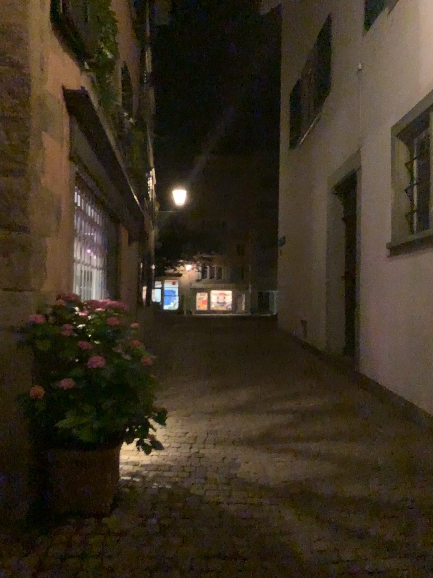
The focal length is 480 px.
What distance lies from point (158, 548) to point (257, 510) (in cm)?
74

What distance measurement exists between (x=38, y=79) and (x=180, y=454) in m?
2.94

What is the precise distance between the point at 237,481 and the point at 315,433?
128 cm

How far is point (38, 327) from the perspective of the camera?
281cm

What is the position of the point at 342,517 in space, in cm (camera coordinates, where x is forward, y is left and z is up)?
(297, -78, -144)

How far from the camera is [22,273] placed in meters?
2.88

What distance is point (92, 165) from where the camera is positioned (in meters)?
4.09

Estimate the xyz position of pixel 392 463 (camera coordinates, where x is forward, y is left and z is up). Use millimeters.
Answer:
(3789, -1387, -1412)

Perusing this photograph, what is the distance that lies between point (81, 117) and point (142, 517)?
2.84 meters

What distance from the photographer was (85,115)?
373cm

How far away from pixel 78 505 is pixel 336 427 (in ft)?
8.69

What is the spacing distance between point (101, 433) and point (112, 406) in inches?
7.4

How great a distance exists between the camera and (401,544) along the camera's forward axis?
2697 mm

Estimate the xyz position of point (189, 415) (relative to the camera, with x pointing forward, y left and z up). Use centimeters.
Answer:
(499, 27, -137)

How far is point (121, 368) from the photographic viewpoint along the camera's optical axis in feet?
10.0

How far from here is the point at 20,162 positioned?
2.84 m

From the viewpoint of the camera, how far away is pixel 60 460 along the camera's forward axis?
112 inches

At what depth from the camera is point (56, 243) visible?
3.32m
